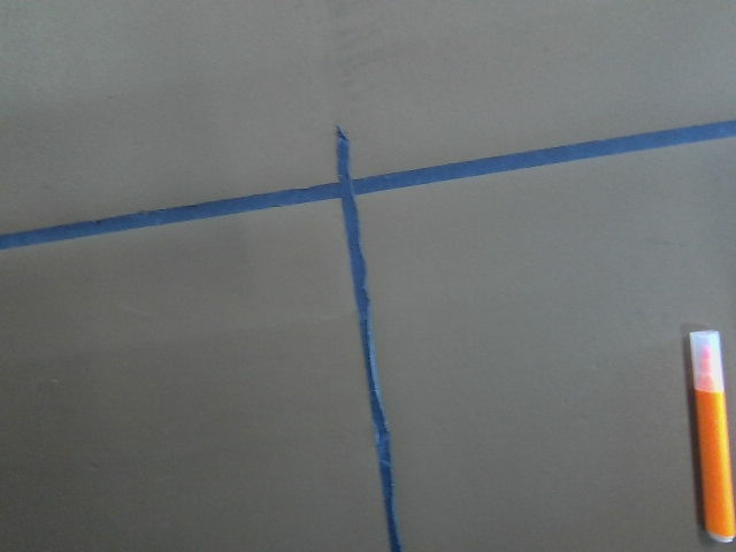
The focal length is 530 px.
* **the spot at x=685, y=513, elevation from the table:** 0.0 centimetres
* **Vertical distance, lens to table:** 34.4 centimetres
